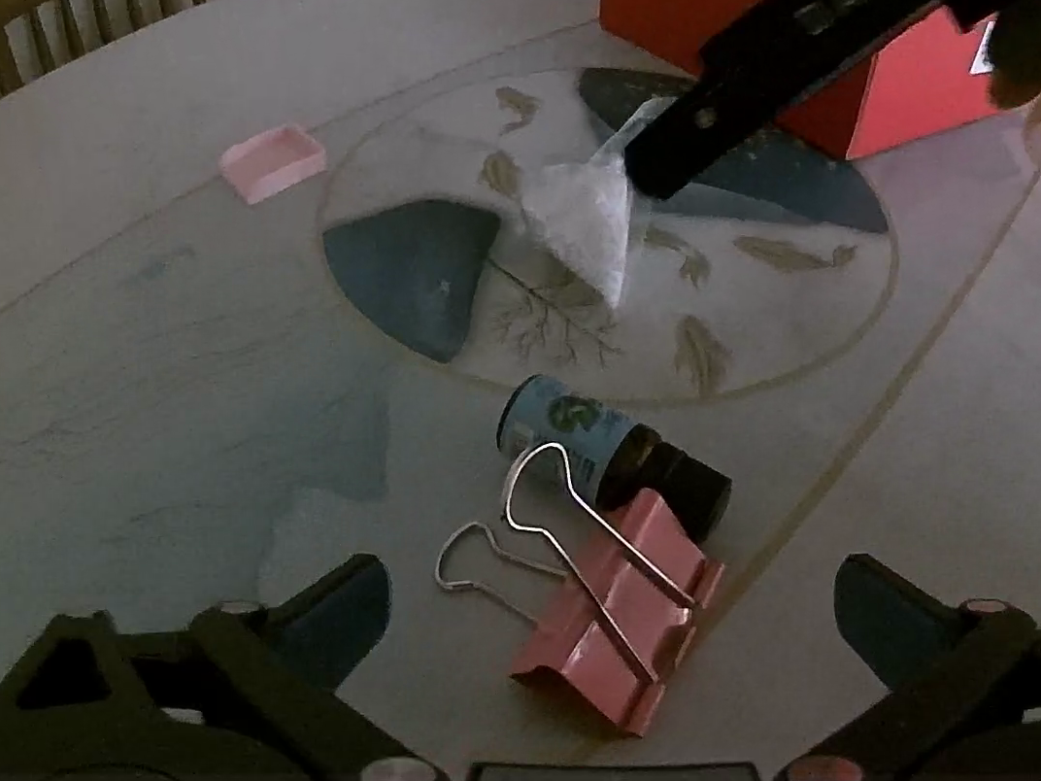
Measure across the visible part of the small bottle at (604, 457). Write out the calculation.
True size ≈ 6.5 cm
Edges: (506, 407), (720, 518)
Size in pixels = √((720 − 506)² + (518 − 407)²) = 241 px
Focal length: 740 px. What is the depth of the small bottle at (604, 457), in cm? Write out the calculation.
Depth = focal length × true size ÷ size in pixels = 740 × 6.5 ÷ 241 = 20.0 cm
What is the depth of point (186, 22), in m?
0.445
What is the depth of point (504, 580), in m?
0.189
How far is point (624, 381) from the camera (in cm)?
23.8
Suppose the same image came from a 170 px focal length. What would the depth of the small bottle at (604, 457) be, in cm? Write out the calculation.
Depth = focal length × true size ÷ size in pixels = 170 × 6.5 ÷ 241 = 4.6 cm
